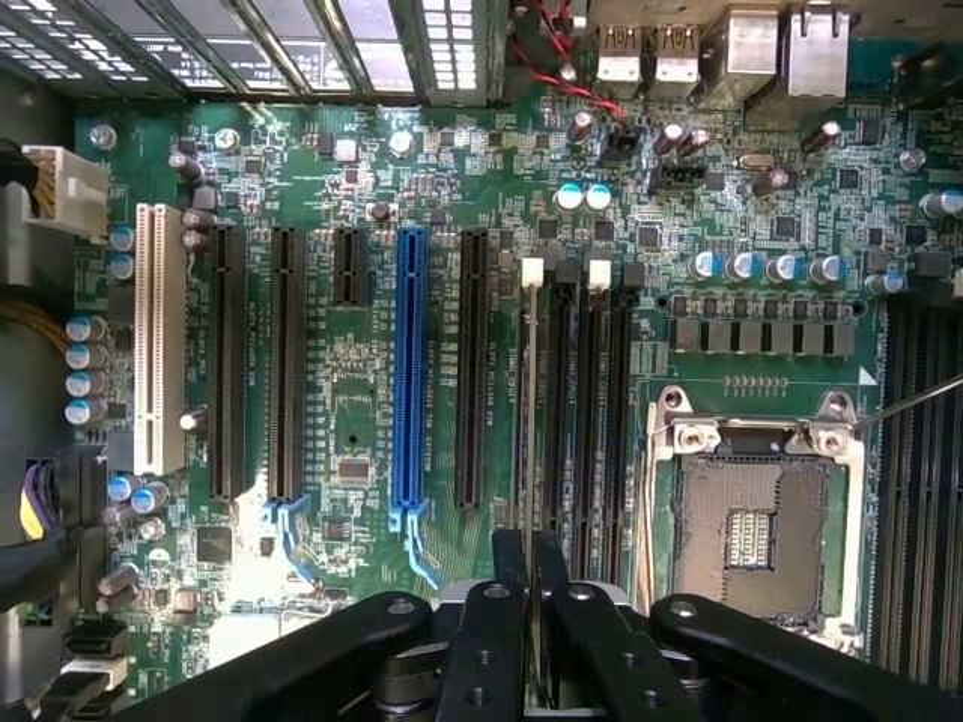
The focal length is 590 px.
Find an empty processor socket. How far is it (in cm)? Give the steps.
Location: (748, 527)
Edge pixels: (677, 529), (821, 541)
Span in pixels = √((821 - 677)² + (541 - 529)²) = 144 px
Actual span ≈ 4.9 cm
Depth = focal length · actual span / span in pixels = 590 · 4.9 / 144 = 20.1 cm
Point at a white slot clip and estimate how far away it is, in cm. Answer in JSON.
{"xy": [531, 273], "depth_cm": 18.0}
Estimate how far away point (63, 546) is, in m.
0.152
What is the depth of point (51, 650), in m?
0.199
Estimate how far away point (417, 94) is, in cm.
18.9
